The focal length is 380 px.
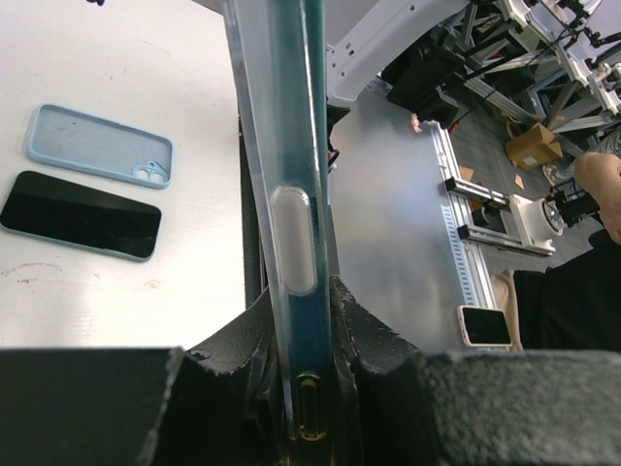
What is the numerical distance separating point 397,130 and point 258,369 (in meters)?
0.865

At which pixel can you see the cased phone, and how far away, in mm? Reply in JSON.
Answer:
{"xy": [291, 146], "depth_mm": 64}

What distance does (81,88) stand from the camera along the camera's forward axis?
46.0 cm

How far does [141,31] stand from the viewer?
543mm

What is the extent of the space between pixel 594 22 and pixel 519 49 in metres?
0.402

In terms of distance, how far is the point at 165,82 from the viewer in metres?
0.536

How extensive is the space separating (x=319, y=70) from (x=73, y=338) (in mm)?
408

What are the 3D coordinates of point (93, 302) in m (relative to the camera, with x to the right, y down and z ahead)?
(-0.225, 0.068, 0.391)

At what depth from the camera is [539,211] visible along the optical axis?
3.128 ft

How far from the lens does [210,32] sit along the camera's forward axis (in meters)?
0.626

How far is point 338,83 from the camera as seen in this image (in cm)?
46.8

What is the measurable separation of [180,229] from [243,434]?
0.442 m

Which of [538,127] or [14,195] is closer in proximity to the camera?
[14,195]

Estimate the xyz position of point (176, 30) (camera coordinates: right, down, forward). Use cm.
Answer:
(-20.9, -31.9, 58.4)

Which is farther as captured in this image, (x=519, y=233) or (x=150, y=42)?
(x=519, y=233)

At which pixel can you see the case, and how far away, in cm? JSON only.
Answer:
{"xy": [100, 144], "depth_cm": 44.7}

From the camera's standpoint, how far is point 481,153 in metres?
2.851

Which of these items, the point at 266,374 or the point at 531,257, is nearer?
the point at 266,374

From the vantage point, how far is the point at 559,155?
10.081ft
